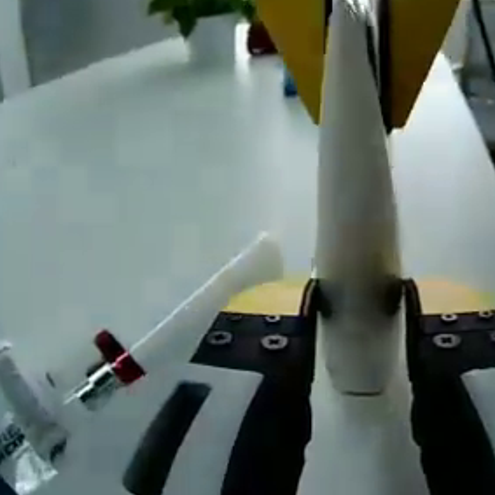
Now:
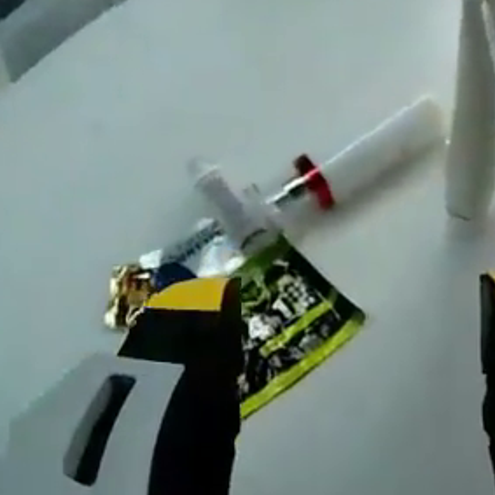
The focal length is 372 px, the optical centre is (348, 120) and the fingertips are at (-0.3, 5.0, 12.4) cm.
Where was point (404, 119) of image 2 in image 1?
[239, 266]
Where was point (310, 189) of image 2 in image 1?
[122, 380]
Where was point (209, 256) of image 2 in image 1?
[22, 465]
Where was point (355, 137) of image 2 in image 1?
[177, 305]
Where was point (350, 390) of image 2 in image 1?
out of view
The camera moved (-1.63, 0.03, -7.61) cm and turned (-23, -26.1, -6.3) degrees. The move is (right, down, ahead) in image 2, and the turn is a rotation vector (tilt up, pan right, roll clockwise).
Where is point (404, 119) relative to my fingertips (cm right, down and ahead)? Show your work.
In image 1: (239, 266)
Lens distortion: too large to triangulate
Depth ≈ 29.7 cm
Right of the camera = (x - centre x) × depth / focal length = (404 - 348) × 29.7 / 372 = 4.5 cm
Down from the camera = (y - centre y) × depth / focal length = (119 - 120) × 29.7 / 372 = -0.1 cm
Offset = (right, down, depth) - fingertips = (4.5, -0.1, 29.7) - (-0.3, 5.0, 12.4) = (4.8, -5.1, 17.3) cm
Would closing now pinch that exact spot? no
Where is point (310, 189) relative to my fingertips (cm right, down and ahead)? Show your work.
In image 1: (122, 380)
Lens distortion: too large to triangulate
Depth ≈ 26.6 cm
Right of the camera = (x - centre x) × depth / focal length = (310 - 348) × 26.6 / 372 = -2.7 cm
Down from the camera = (y - centre y) × depth / focal length = (189 - 120) × 26.6 / 372 = 4.9 cm
Offset = (right, down, depth) - fingertips = (-2.7, 4.9, 26.6) - (-0.3, 5.0, 12.4) = (-2.4, -0.1, 14.2) cm
Would closing now pinch that exact spot? no
